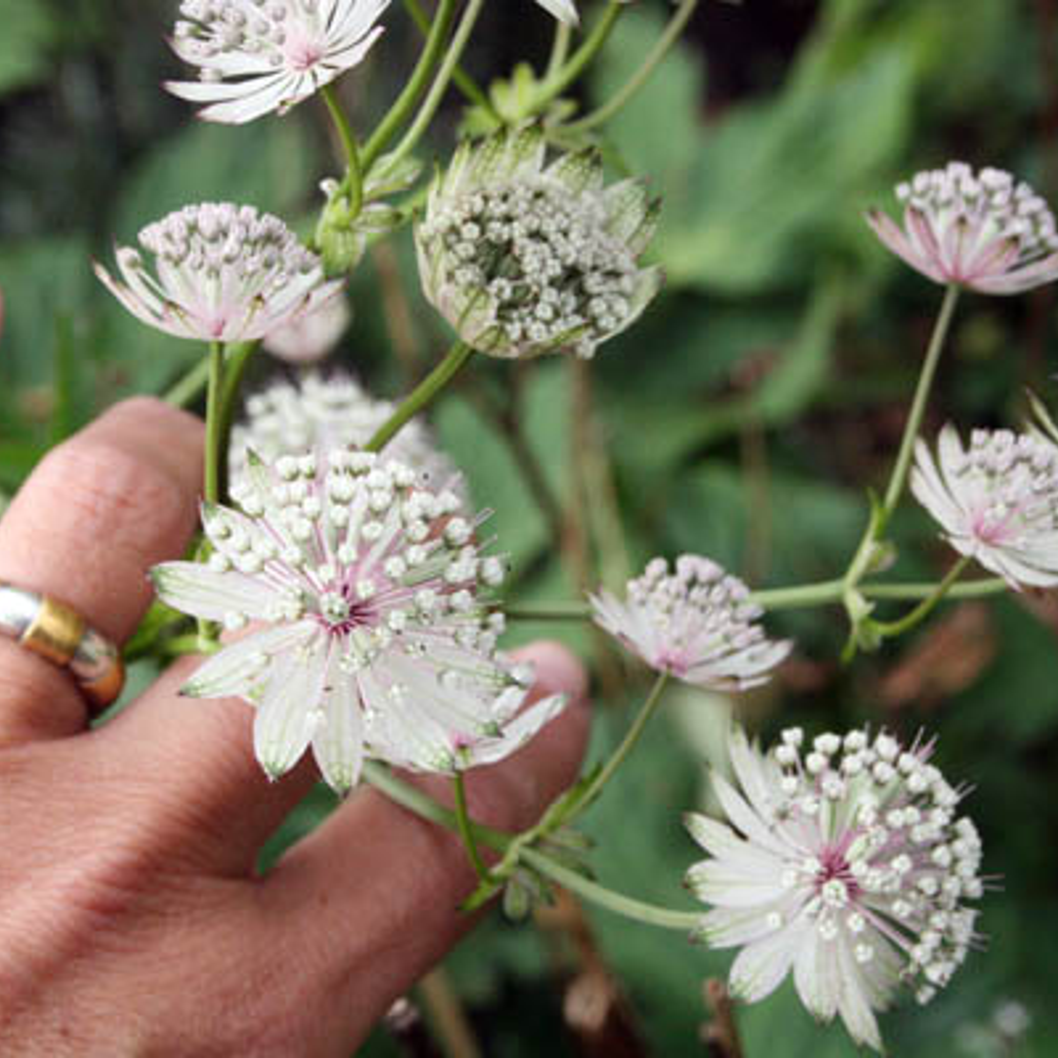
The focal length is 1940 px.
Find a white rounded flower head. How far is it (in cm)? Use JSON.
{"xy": [355, 622], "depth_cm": 18.5}
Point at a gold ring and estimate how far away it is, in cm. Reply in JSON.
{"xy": [35, 630], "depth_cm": 20.0}
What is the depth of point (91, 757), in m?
0.195
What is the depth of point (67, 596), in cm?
20.5
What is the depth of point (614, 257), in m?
0.200
